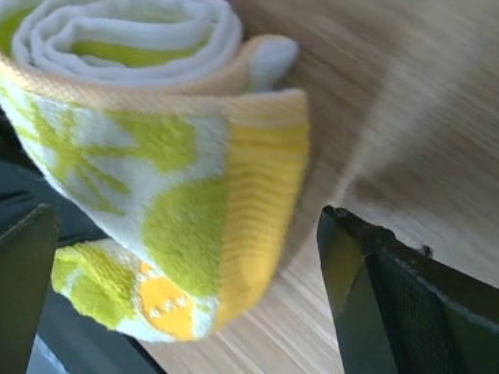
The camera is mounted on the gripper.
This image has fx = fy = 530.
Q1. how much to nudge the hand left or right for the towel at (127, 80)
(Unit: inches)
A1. 0.5 in to the left

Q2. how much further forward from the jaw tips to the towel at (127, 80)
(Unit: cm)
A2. 1.3 cm

